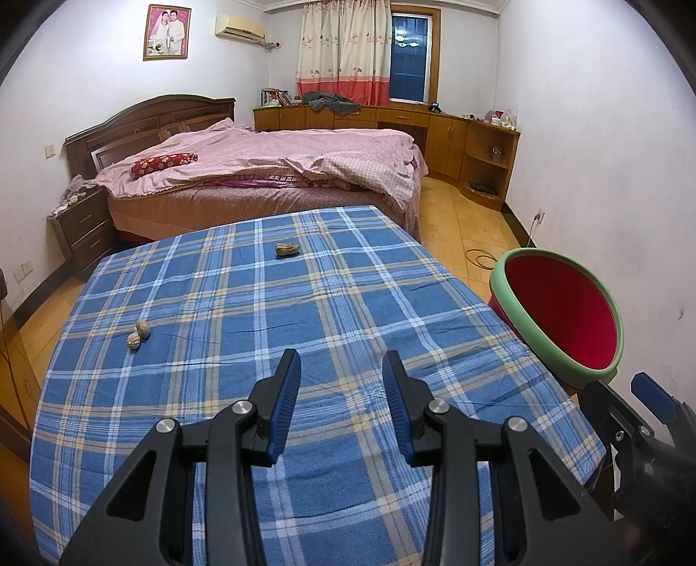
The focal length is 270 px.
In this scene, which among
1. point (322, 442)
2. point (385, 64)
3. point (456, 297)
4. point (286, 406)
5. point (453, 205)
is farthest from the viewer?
point (385, 64)

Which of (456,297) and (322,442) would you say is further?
(456,297)

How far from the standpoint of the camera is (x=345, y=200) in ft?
2.88

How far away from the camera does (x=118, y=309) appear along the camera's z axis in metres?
0.26

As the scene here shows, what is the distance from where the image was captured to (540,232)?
4.464 ft

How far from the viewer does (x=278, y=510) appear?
0.12 metres

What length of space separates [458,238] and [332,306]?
1.62 m

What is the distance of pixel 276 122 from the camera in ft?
9.78

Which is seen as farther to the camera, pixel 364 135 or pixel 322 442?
pixel 364 135

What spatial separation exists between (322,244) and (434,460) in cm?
34.7

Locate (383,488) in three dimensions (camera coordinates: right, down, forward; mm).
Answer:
(25, 133, 140)

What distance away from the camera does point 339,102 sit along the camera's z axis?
2682 millimetres

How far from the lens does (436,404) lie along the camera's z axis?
0.08 metres

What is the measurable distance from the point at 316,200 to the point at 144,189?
3.487 feet

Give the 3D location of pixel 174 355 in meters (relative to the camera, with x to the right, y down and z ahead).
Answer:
(-0.168, 0.067, 0.219)

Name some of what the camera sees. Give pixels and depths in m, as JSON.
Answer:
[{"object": "bed", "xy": [278, 174], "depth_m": 0.946}, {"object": "desk", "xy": [330, 305], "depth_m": 0.284}]

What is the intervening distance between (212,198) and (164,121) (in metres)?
1.72

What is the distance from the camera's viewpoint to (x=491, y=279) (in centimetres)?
30.8
